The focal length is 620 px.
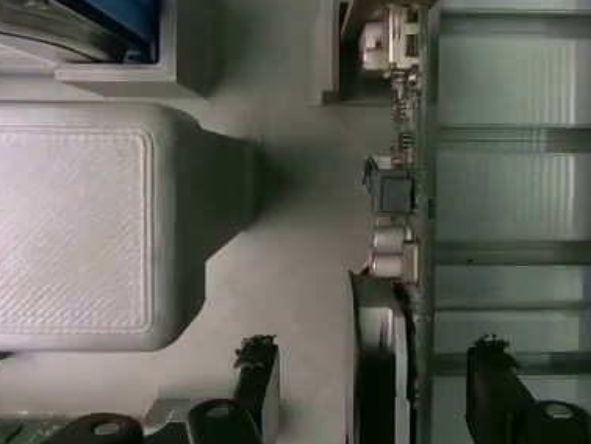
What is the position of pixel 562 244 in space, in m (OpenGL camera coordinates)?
(0.093, -0.008, -0.210)

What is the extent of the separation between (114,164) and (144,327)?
0.018 metres

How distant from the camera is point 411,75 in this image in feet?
0.423

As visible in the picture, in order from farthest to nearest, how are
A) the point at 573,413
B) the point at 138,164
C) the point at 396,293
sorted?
1. the point at 396,293
2. the point at 573,413
3. the point at 138,164

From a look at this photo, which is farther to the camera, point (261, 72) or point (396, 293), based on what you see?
point (261, 72)

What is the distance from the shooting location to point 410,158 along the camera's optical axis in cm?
13.5

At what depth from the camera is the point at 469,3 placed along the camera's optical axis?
0.203m

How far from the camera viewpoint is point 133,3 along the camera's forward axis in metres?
0.154

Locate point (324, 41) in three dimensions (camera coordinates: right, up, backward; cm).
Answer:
(0.8, 5.0, -16.7)

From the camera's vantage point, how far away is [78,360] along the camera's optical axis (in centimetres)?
21.9

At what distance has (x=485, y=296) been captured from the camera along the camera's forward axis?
0.703 ft

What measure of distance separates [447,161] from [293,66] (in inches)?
2.46

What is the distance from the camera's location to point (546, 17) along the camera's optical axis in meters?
0.201

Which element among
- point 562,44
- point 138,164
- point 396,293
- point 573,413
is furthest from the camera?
point 562,44

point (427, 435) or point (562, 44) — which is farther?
point (562, 44)

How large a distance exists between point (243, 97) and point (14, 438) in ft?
0.430

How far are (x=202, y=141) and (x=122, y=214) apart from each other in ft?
0.073

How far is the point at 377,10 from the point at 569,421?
8.8cm

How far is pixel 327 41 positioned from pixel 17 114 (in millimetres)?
110

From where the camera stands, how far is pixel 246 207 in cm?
19.7

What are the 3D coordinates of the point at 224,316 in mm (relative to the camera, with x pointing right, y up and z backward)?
(-24, -32, -215)

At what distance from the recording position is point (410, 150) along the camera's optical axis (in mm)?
135
